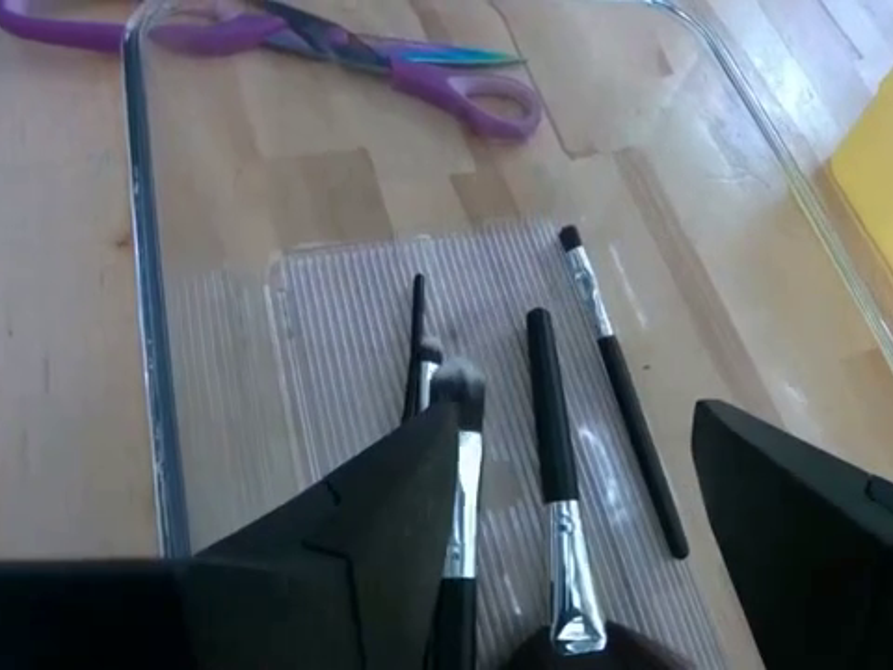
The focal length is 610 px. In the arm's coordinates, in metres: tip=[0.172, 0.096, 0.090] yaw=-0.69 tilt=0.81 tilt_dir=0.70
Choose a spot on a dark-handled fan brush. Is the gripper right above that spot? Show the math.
Dark-handled fan brush: pixel (583, 641)
Going straight down, the gripper lands at: (504, 519)
Error right in the picture: about 0.024 m
Error up in the picture: about -0.037 m
Picture right, in the arm's axes = (cos(yaw), sin(yaw)) = (cos(-0.69), sin(-0.69)) = (0.771, -0.637)
Picture up, in the arm's axes = (-sin(yaw), cos(yaw)) = (0.637, 0.771)
Move = error right * picture right + error up * picture up = 0.024 * (0.771, -0.637) + (-0.037) * (0.637, 0.771) = (-0.005, -0.044) m
Goal = tip + move = (0.172, 0.096) + (-0.005, -0.044) = (0.167, 0.052) m
Distance to move = sqrt((-0.005)^2 + (-0.044)^2) = 0.044 m
Lined up (within 0.02 m)? 0.044 >= 0.02, so no
